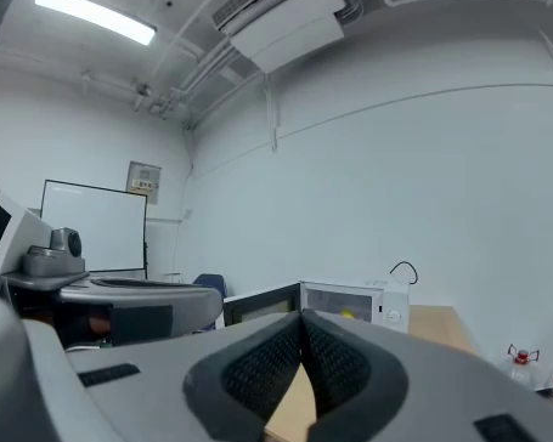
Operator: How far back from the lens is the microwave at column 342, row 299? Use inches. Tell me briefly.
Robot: The microwave at column 342, row 299 sits 31.0 in from the camera.
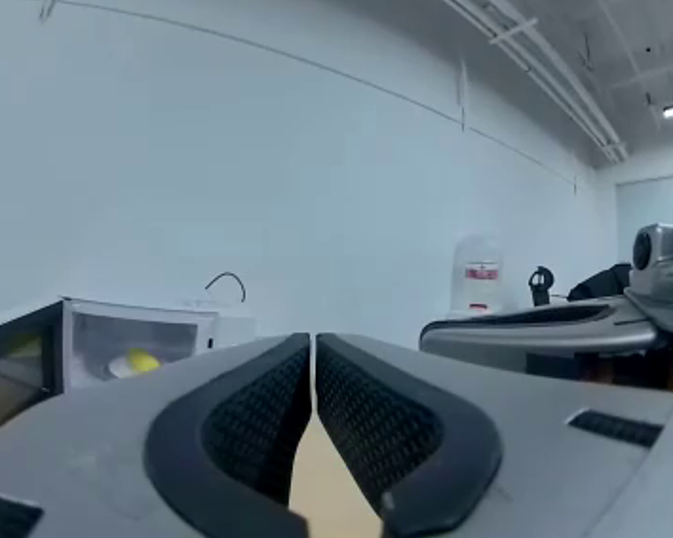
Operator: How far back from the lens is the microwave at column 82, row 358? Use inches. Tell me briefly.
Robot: The microwave at column 82, row 358 sits 21.1 in from the camera.
